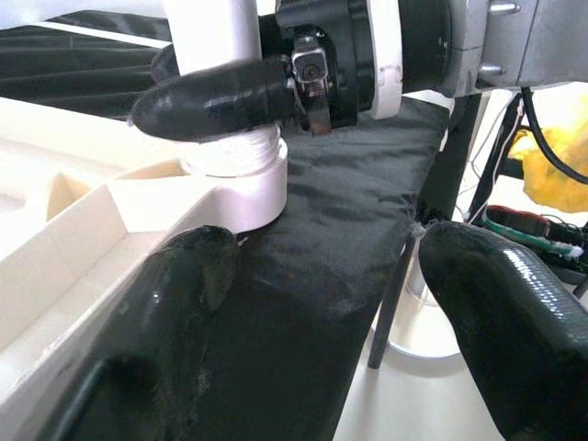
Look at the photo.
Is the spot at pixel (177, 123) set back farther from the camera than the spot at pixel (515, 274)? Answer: Yes.
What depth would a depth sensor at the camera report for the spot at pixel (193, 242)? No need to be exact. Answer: Approximately 8 centimeters.
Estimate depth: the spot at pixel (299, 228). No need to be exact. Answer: Approximately 21 centimeters.
